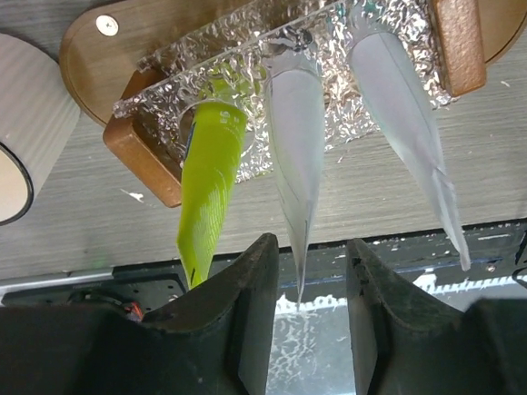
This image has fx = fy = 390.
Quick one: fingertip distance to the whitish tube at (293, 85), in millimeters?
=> 77 mm.
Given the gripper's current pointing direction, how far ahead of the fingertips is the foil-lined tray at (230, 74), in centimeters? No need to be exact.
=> 9 cm.
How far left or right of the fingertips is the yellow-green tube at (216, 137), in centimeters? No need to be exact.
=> Left by 5 cm.
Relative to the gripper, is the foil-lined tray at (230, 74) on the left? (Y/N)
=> Y.
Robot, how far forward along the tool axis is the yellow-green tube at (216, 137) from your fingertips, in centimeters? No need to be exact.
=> 6 cm.
